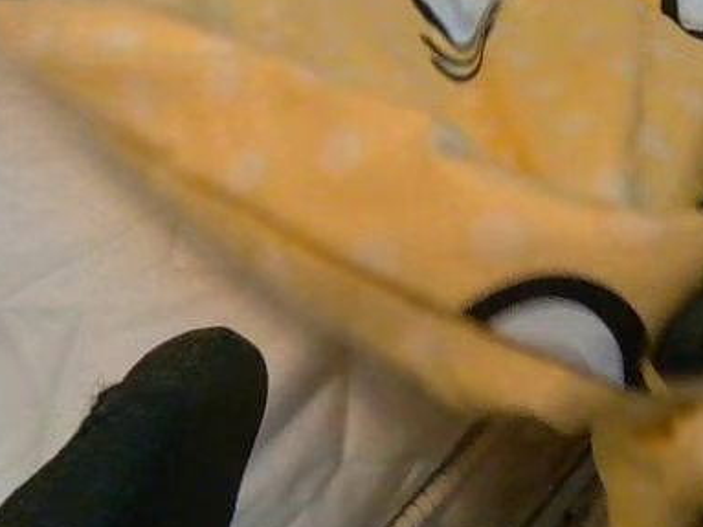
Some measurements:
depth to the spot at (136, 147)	22.9 centimetres
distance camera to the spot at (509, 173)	15.9 centimetres
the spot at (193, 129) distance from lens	21.3 centimetres
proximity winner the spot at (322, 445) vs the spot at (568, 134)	The spot at (568, 134)
